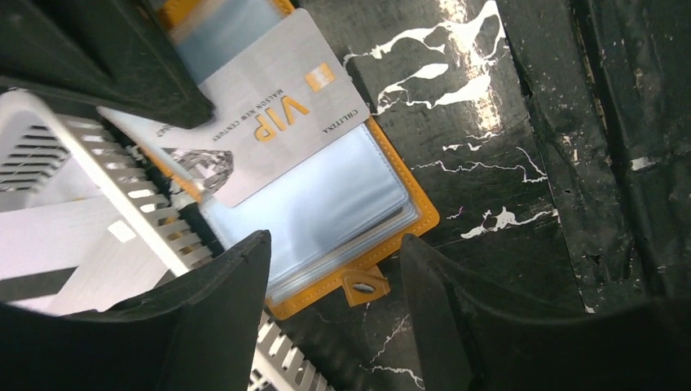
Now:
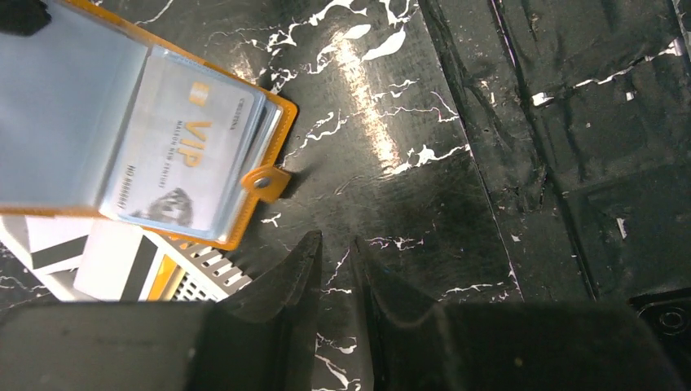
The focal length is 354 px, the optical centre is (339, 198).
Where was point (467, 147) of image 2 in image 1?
[554, 212]
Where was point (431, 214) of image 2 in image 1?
[506, 286]
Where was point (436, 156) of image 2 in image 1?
[517, 221]
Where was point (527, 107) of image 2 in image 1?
[622, 170]
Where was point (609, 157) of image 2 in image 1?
out of view
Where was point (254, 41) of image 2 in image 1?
hidden
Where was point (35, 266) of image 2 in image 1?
out of view
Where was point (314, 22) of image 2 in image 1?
[378, 54]
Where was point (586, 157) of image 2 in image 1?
[686, 230]
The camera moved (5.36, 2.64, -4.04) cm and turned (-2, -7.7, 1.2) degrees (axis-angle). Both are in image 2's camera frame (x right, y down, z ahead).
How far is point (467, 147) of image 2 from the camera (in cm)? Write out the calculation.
Match in image 1: (554, 212)
Lens distortion: small
Without the rotation = (554, 212) rotated by (2, 7.7, -1.2) degrees = (625, 195)
Disparity in x = 625 - 467 = 158 px
Pixels from centre = 625 - 339 = 286 px
Depth = (focal length · move right - pixels from centre · move ahead) / disparity = (354 · 5.36 - 286 · (-4.04)) / 158 = (1897.44 - (-1155.44)) / 158 = 3052.88 / 158 = 19.3 cm
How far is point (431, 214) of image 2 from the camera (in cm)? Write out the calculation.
Match in image 1: (506, 286)
Lens distortion: small
Without the rotation = (506, 286) rotated by (2, 7.7, -1.2) degrees = (569, 275)
Disparity in x = 569 - 431 = 138 px
Pixels from centre = 569 - 339 = 230 px
Depth = (focal length · move right - pixels from centre · move ahead) / disparity = (354 · 5.36 - 230 · (-4.04)) / 138 = (1897.44 - (-929.2)) / 138 = 2826.64 / 138 = 20.5 cm
